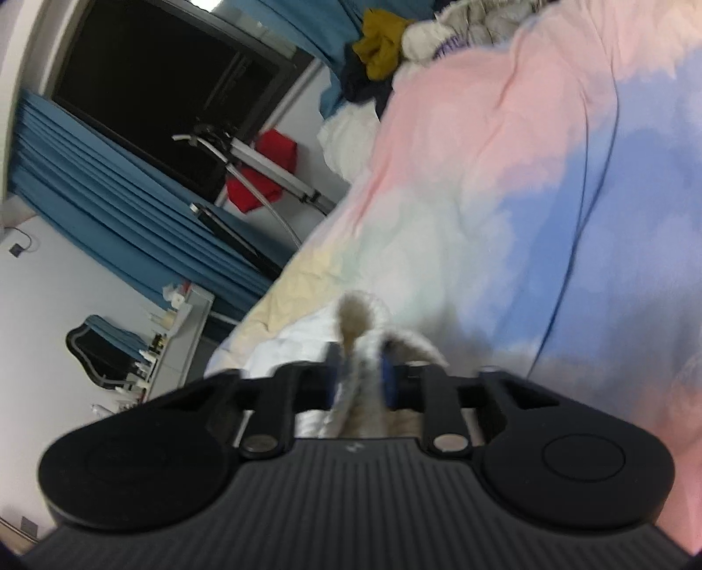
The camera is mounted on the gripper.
How far is the bed cover located at (x=548, y=197) from the surface at (x=120, y=397) (mm)? Just the number.
Answer:
2077
between the surface at (x=307, y=150) and the surface at (x=419, y=244) which is further from camera
Answer:
surface at (x=307, y=150)
What is the depth value of the bed cover located at (x=548, y=197) (mm)? Just the number.
Answer:
204
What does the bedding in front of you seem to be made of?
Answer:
It seems to be made of soft fabric.
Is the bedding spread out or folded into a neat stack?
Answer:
Spread out
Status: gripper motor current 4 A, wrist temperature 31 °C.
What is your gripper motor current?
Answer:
4 A
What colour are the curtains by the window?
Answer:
Blue
How far into the scene is the surface at (x=204, y=211), counting from the camera (mm)? Just the number.
Answer:
1157
